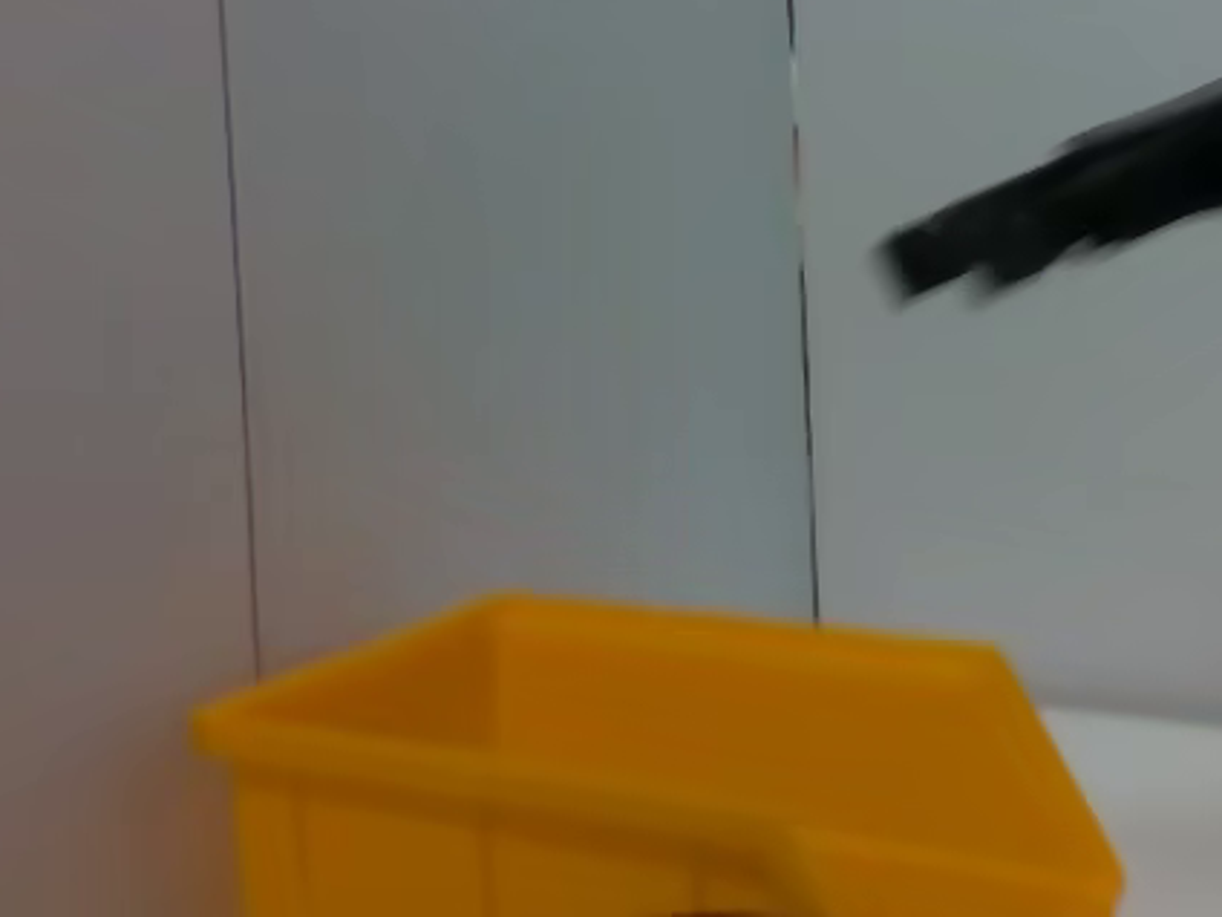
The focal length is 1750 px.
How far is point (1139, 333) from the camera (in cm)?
81.8
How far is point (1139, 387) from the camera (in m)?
0.820
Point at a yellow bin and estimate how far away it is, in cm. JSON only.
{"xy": [713, 817], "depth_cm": 40.1}
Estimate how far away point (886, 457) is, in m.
0.876
